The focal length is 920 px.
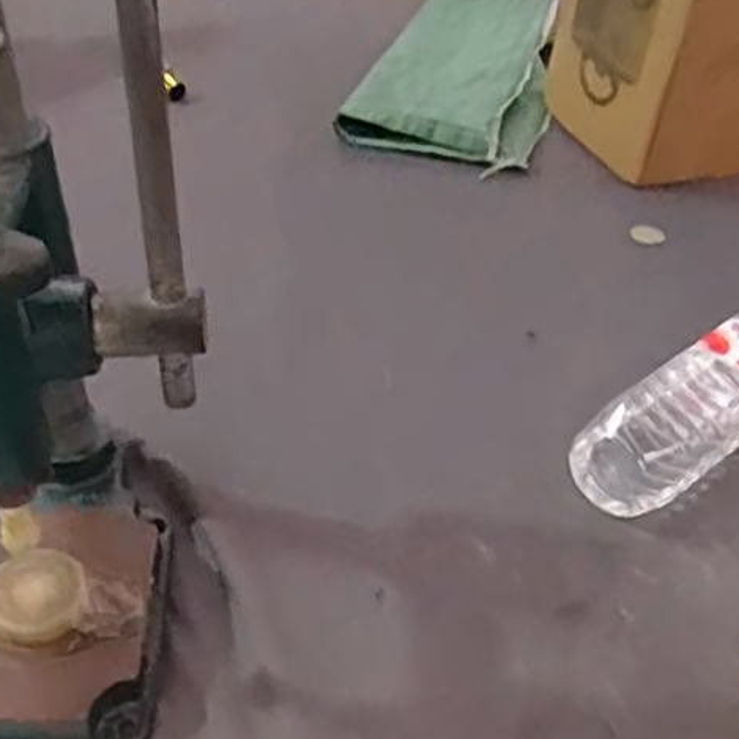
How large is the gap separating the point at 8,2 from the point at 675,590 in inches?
35.66

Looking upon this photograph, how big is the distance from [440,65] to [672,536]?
58.3cm

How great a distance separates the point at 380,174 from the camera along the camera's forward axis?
0.868 metres

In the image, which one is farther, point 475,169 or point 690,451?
point 475,169

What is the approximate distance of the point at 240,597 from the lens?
495 mm

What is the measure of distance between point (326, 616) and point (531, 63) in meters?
0.684

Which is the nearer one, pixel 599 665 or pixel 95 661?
pixel 95 661

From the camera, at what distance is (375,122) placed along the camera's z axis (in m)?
0.870

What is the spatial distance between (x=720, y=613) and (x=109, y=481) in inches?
13.68

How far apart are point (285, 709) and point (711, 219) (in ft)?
1.874

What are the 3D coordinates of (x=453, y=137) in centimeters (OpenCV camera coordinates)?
(7.5, -21.0, 86.6)

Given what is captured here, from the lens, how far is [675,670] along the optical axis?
19.15 inches

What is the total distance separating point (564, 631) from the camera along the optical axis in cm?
50.4

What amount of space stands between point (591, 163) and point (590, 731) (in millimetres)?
562

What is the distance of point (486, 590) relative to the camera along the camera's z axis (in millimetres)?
521

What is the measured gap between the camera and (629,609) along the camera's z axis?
0.512 m

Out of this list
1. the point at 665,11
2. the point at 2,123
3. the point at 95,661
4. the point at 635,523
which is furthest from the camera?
the point at 665,11

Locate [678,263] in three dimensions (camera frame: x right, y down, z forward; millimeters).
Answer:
(248, -84, 774)

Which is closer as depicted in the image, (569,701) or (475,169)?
(569,701)

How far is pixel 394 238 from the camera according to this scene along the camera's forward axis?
0.827 m

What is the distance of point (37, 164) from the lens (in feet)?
1.289

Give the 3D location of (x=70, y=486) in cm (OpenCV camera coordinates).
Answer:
(-17.1, 6.6, 51.1)

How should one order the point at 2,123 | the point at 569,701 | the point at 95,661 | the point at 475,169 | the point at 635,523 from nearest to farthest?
the point at 2,123, the point at 95,661, the point at 569,701, the point at 635,523, the point at 475,169
